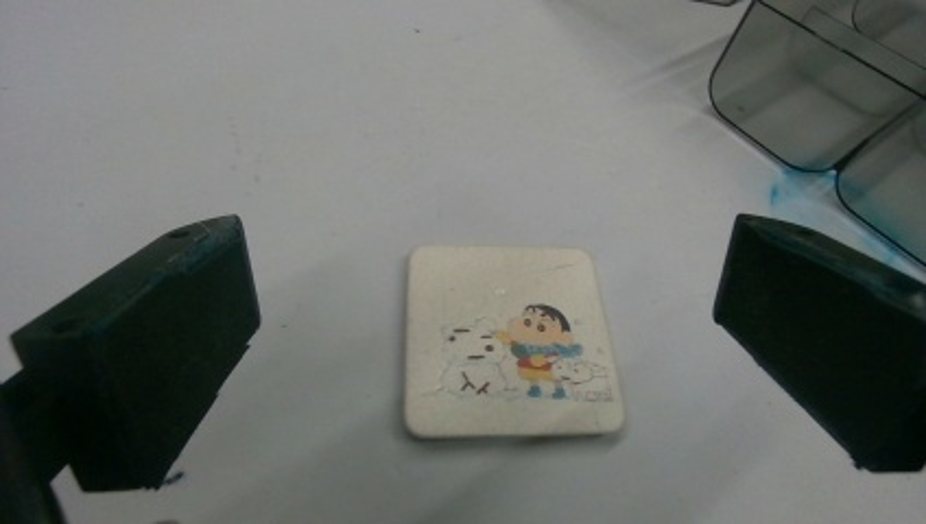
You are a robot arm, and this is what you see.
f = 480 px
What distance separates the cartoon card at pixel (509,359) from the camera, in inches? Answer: About 5.3 inches.
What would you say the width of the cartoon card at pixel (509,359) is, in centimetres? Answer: About 6.0 centimetres.
